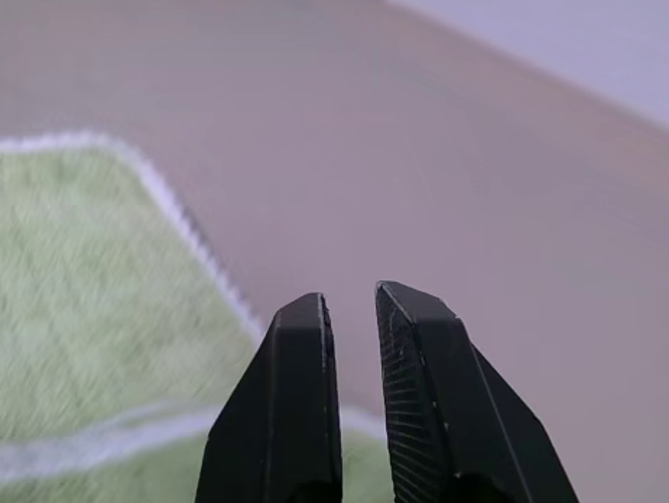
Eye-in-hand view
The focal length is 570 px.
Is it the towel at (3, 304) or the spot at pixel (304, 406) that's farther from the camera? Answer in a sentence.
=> Depth comparison of the towel at (3, 304) and the spot at pixel (304, 406): the farther is the towel at (3, 304).
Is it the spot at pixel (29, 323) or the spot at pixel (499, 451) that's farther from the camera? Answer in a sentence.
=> Depth comparison of the spot at pixel (29, 323) and the spot at pixel (499, 451): the farther is the spot at pixel (29, 323).
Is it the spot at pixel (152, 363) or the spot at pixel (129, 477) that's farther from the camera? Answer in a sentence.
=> Depth comparison of the spot at pixel (152, 363) and the spot at pixel (129, 477): the farther is the spot at pixel (152, 363).
